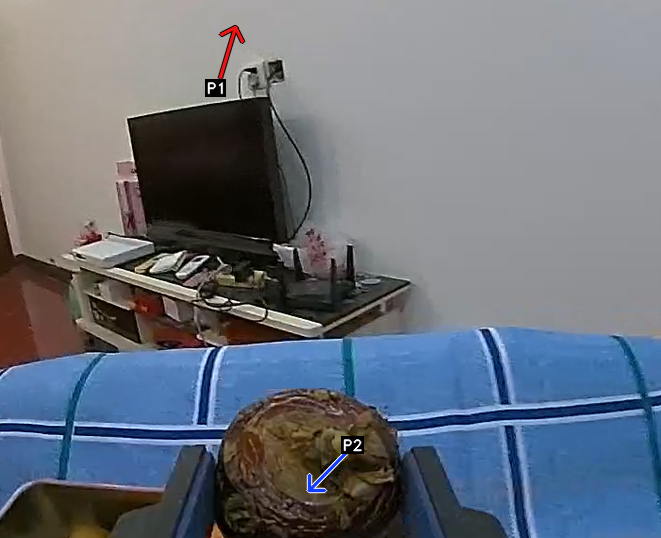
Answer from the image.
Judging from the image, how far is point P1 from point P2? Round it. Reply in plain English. Close to 1.9 m.
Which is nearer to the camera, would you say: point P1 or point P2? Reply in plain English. The closer one is point P2.
